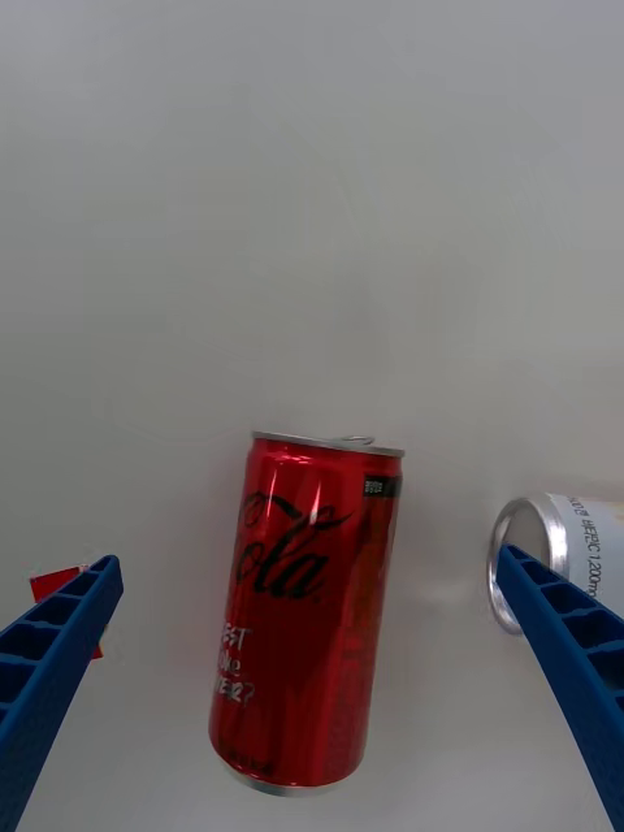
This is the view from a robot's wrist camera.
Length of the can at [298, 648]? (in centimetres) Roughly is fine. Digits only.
10
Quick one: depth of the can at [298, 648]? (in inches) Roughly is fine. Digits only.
6
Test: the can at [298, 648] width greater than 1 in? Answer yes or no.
Yes.
